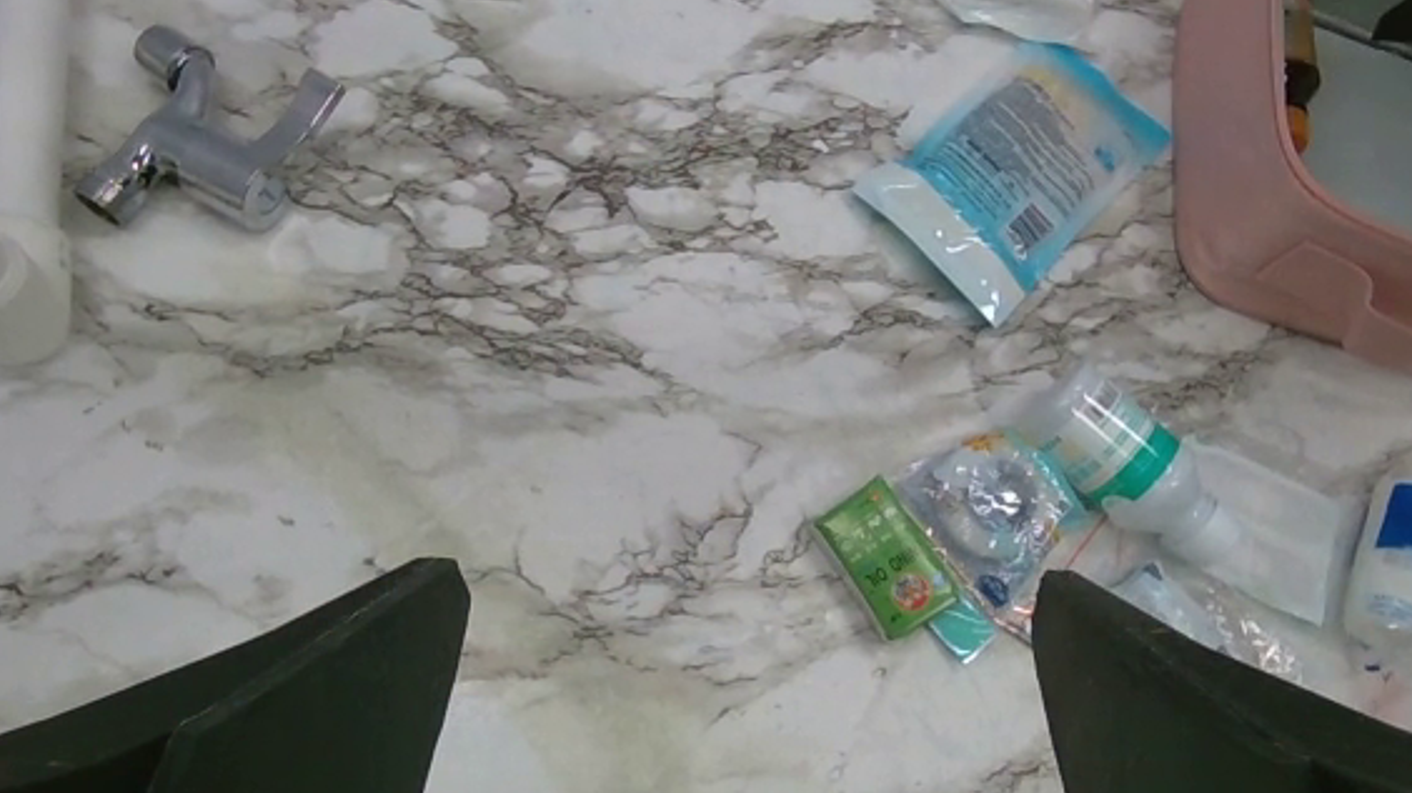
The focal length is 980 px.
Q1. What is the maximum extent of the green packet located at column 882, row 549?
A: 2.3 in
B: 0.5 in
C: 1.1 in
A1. A

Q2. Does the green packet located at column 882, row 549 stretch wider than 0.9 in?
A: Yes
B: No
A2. A

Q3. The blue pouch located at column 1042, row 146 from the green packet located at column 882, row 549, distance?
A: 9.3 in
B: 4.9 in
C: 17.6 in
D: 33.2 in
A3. A

